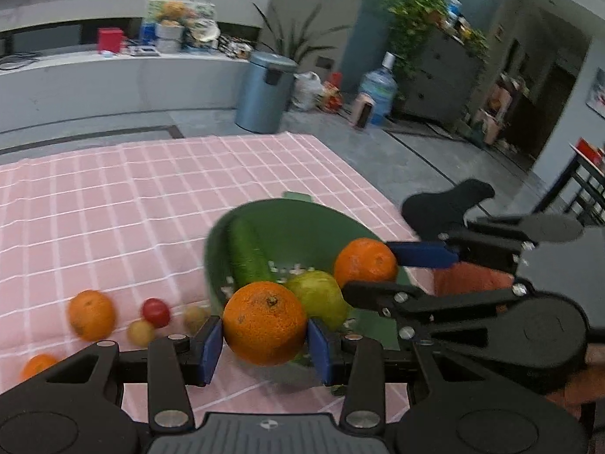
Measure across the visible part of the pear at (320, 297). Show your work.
Real size ≈ 6.0 cm
Endpoints: (302, 273), (341, 325)
Size in pixels = sqrt((341 - 302)^2 + (325 - 273)^2) = 65 px
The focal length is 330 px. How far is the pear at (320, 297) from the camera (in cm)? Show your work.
Depth = focal length * real size / size in pixels = 330 * 6.0 / 65 = 30.5 cm
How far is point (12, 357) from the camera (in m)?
0.21
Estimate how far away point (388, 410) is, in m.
0.27
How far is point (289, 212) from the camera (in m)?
0.34
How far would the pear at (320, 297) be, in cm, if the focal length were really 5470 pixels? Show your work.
Depth = focal length * real size / size in pixels = 5470 * 6.0 / 65 = 504.9 cm
